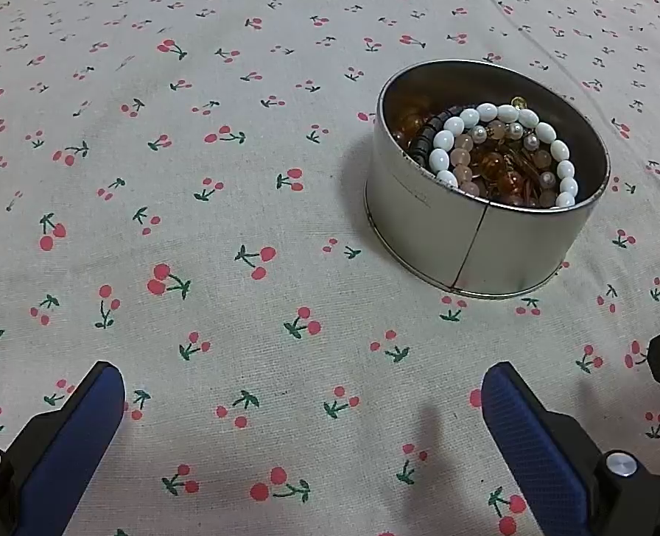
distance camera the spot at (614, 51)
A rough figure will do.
Approx. 276 millimeters.
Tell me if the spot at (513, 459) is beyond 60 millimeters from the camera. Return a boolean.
True
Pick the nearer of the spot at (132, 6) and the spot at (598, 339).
The spot at (598, 339).
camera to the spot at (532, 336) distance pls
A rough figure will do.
Approx. 161 millimeters.
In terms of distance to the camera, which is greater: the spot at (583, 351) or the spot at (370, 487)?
The spot at (583, 351).
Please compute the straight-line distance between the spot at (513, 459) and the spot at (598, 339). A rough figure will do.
Approx. 93 millimeters.
